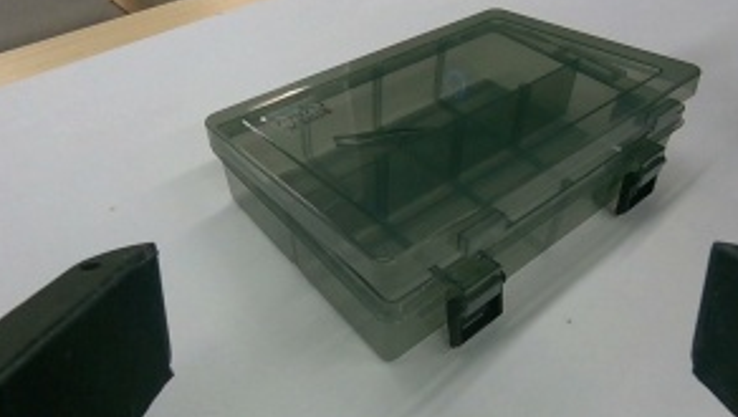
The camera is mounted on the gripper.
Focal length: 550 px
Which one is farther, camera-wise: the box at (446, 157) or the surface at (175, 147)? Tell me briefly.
The surface at (175, 147) is deeper.

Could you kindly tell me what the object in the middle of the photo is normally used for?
It is normally used for storing and organising small items.

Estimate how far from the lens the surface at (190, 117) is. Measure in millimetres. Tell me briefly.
That's 361 mm.

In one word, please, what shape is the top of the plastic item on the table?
Rectangular

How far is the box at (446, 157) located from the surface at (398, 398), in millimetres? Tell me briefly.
About 123 mm, straight-line.

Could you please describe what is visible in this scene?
A translucent, dark green plastic case with inner compartments and two front latches sits closed on a white surface. Two dark gripper fingers reach in from the left and right edges, and a strip of light wood-coloured material shows at the top left.

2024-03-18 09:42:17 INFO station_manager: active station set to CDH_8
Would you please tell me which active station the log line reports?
The log line reports the active station as CDH_8.

